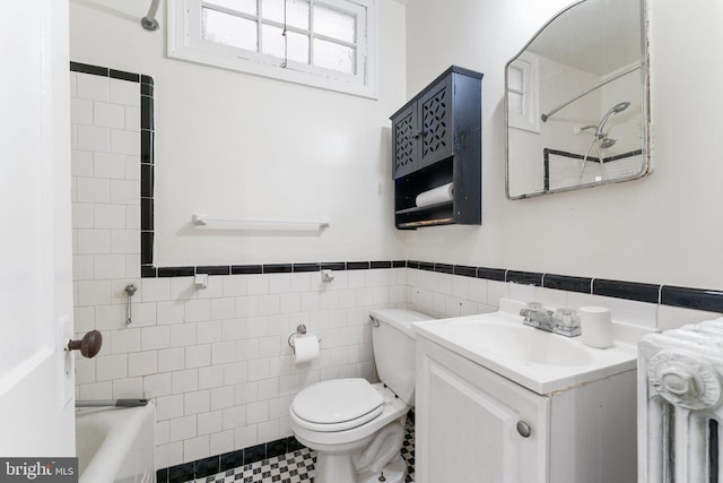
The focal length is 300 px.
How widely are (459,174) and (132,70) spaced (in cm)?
162

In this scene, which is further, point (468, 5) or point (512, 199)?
point (468, 5)

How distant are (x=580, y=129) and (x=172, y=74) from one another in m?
1.79

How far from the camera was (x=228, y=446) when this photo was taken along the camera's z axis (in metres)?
1.55

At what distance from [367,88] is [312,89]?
0.36 meters

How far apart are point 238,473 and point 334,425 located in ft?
2.39

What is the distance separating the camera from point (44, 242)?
1.71 feet

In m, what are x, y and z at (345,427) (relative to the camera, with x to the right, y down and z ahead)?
(-0.07, 0.77, 1.25)

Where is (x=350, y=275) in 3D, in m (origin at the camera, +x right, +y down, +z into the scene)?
(-0.07, 0.21, 1.82)

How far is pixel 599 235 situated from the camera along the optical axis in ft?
3.16

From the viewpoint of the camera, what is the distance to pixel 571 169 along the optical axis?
3.37 feet

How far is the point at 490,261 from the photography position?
1.37 m

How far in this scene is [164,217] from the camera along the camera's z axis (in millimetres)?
1456

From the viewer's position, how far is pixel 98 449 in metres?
1.14

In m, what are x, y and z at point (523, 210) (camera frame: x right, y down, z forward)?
(0.66, -0.12, 1.22)

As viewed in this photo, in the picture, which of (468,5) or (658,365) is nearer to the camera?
(658,365)

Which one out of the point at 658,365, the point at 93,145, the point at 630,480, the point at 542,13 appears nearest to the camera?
the point at 658,365

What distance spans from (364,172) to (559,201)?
1.10 metres

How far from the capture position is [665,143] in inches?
32.0

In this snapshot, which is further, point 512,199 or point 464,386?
point 512,199

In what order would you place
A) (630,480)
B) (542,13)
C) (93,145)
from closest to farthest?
1. (630,480)
2. (542,13)
3. (93,145)

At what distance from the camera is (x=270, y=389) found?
1.63 m

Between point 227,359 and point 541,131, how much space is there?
5.80 ft
